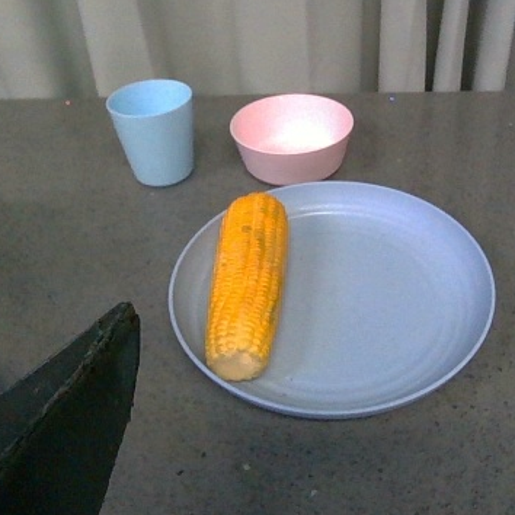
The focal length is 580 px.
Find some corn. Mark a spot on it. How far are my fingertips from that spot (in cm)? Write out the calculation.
Where the fingertips would meet: at (374, 315), depth ≈ 10.0 cm
Corn: at (246, 291), depth ≈ 36.6 cm
Ahead = object depth − fingertip depth = 36.6 − 10.0 = 26.6 cm
Right of the fingertips ≈ -6.0 cm
Down from the fingertips ≈ 4.5 cm
Straight-line distance = √(ahead² + right² + down²) = √(26.6² + (-6.0)² + 4.5²) = 27.6 cm
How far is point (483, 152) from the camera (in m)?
0.599
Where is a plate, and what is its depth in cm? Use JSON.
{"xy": [389, 287], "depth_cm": 42.7}
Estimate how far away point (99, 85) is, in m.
0.719
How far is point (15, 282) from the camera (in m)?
0.443
